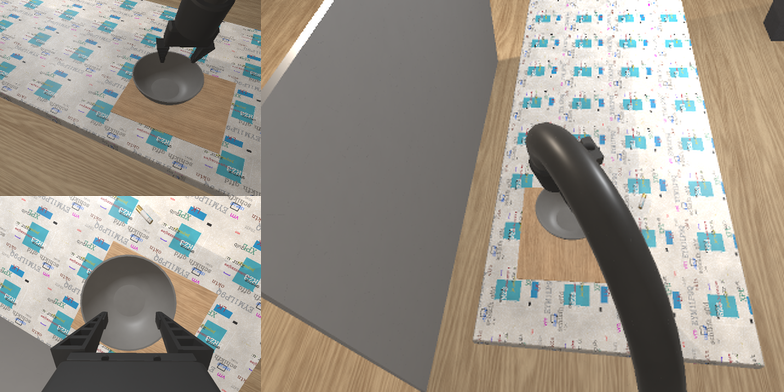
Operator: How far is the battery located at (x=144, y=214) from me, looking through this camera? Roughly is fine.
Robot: 230 millimeters, roughly.
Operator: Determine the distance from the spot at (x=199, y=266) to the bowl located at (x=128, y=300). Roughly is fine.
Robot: Best guess: 168 millimeters.
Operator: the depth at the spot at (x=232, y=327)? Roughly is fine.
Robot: Around 236 millimeters.
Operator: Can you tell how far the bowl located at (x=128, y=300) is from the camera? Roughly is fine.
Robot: That's 243 millimeters.
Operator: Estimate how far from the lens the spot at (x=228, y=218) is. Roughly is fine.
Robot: Approximately 229 millimeters.
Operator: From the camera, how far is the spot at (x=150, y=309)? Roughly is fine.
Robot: Approximately 237 millimeters.
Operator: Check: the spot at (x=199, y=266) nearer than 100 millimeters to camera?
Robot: No.
